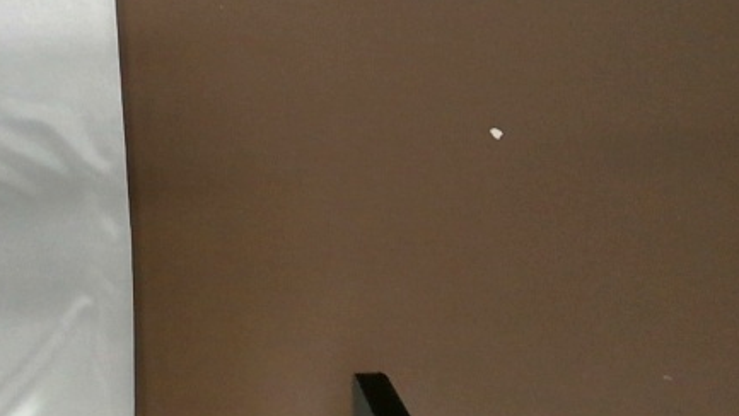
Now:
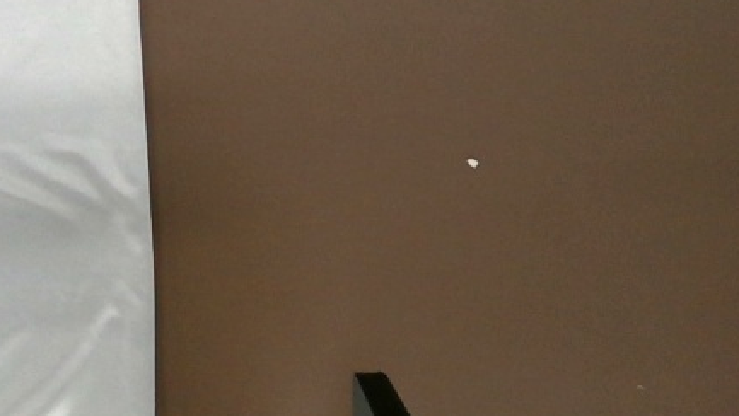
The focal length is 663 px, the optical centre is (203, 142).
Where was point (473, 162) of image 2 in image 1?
[497, 133]
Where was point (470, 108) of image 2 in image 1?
[496, 70]
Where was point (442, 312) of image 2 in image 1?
[456, 300]
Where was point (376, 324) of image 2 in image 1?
[382, 313]
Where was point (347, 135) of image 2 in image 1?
[354, 101]
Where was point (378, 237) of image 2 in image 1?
[386, 217]
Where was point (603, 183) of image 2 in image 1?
[643, 156]
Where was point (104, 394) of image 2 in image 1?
[78, 390]
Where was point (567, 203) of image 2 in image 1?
[601, 179]
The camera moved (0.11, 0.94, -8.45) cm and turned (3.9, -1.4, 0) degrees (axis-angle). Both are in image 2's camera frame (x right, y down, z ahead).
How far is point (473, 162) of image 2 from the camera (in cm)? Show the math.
In image 1: (497, 133)
Lens distortion: small
Without the rotation = (497, 133) rotated by (-3.9, 1.4, 0) degrees = (517, 178)
Parallax in x = 517 - 473 = 44 px
Pixels from centre = 517 - 203 = 314 px
Depth = (focal length · move right - pixels from centre · move ahead) / parallax = (663 · 0.11 - 314 · (-8.45)) / 44 = (72.93 - (-2653.3)) / 44 = 2726.23 / 44 = 62.0 cm
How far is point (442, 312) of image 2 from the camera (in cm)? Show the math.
In image 1: (456, 300)
Lens distortion: small
Without the rotation = (456, 300) rotated by (-3.9, 1.4, 0) degrees = (480, 350)
Parallax in x = 480 - 442 = 38 px
Pixels from centre = 480 - 203 = 277 px
Depth = (focal length · move right - pixels from centre · move ahead) / parallax = (663 · 0.11 - 277 · (-8.45)) / 38 = (72.93 - (-2340.65)) / 38 = 2413.58 / 38 = 63.5 cm
